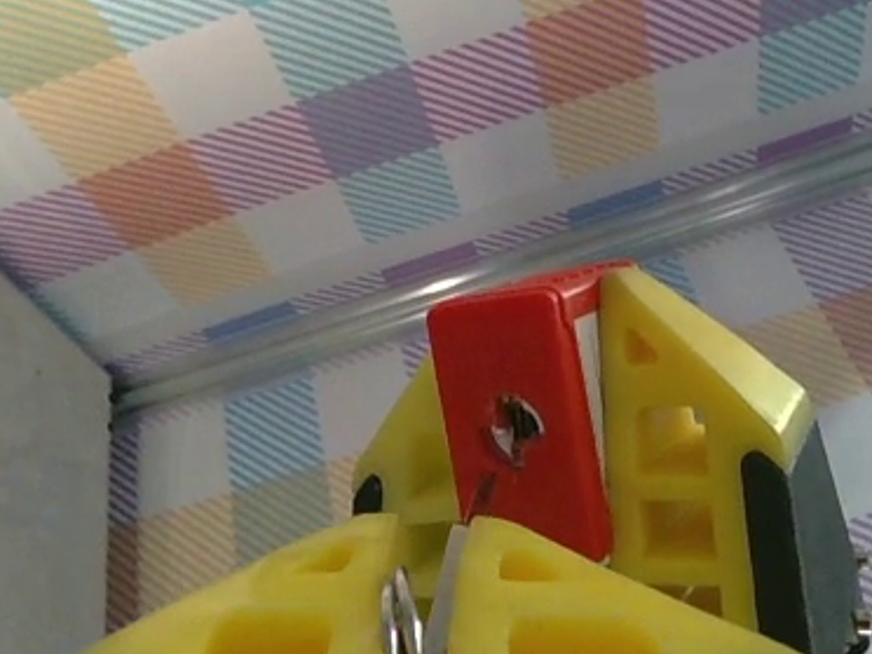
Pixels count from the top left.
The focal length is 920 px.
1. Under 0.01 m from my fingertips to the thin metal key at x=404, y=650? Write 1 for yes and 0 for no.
0
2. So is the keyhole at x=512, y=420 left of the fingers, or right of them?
Easy: right.
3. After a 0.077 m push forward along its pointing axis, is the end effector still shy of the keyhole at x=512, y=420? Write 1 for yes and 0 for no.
0
